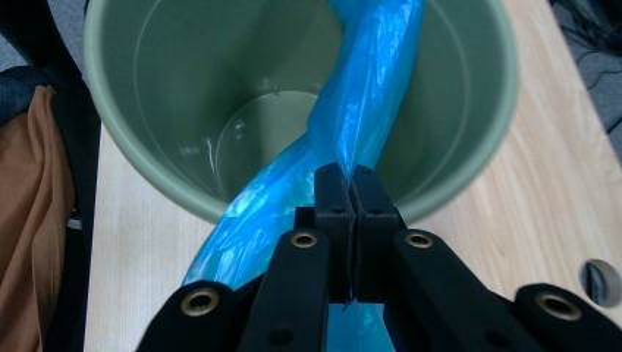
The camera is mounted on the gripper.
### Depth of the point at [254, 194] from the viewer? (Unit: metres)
~0.130 m

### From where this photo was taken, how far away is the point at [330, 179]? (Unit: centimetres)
~10.2 cm

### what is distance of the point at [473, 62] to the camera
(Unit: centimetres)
~18.7 cm

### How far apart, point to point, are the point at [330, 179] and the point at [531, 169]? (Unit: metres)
~0.374 m

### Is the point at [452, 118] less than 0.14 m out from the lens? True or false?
False

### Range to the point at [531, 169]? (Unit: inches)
~14.8 in

